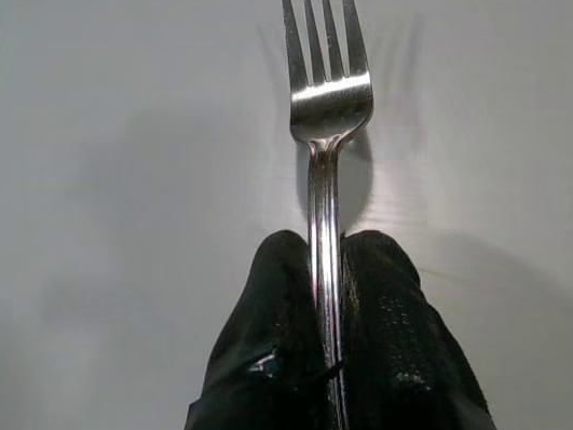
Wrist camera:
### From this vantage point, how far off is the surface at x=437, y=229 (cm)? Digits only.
11.8

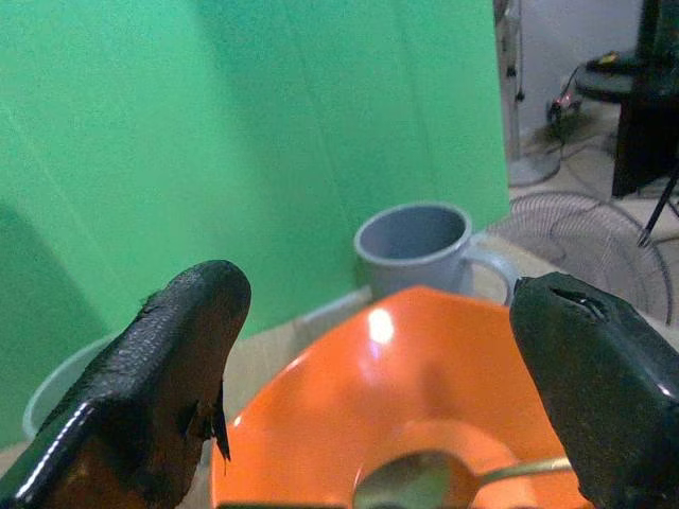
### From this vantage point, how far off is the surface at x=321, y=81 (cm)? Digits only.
31.3

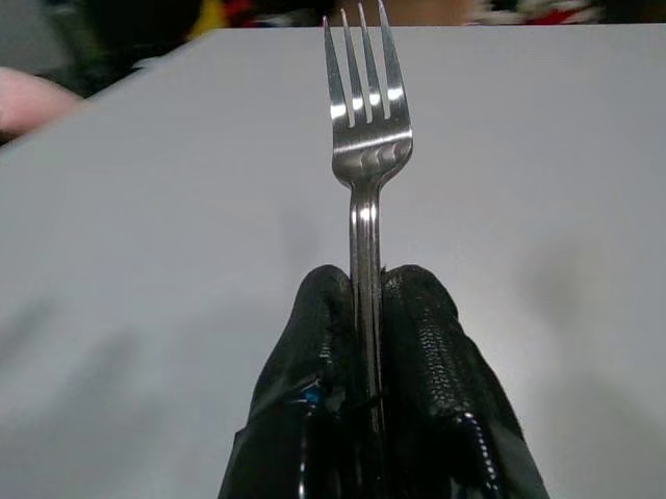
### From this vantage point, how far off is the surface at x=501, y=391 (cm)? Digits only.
6.3

